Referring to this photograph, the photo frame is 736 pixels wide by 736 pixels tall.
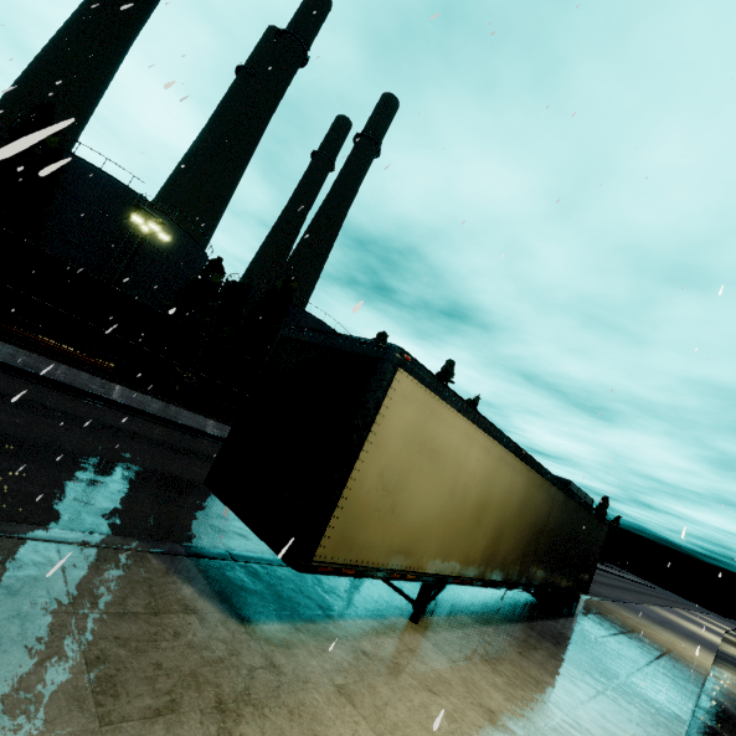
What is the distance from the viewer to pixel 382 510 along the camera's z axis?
527cm

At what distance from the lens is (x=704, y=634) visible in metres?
31.4

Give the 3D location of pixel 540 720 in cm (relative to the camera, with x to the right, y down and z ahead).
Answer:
(238, 487, 538)

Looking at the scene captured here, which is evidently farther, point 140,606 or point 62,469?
point 62,469

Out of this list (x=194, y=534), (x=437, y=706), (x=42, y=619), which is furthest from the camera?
(x=194, y=534)

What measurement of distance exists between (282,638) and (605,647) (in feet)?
38.3

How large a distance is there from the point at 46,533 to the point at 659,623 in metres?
32.9

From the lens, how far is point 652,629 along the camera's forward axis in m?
20.0

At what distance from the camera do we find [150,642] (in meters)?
3.56

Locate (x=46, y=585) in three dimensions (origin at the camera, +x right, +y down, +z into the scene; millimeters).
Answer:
(-2989, 2036, 3688)

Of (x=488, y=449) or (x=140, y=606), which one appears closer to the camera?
(x=140, y=606)

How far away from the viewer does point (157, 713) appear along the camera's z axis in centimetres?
289

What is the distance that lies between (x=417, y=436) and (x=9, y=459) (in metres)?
6.75

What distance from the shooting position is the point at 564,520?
11.1 m

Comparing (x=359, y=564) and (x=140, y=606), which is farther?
(x=359, y=564)

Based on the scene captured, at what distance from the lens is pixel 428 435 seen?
5696 mm

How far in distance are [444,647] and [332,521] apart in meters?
3.62

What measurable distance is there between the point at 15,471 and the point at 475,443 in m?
7.44

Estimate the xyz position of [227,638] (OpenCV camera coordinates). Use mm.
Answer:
(-1456, 2833, 4105)

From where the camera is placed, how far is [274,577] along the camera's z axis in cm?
605

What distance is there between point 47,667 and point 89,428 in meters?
9.32

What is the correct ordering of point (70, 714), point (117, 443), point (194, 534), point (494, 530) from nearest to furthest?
point (70, 714)
point (194, 534)
point (494, 530)
point (117, 443)

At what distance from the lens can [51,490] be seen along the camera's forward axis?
244 inches
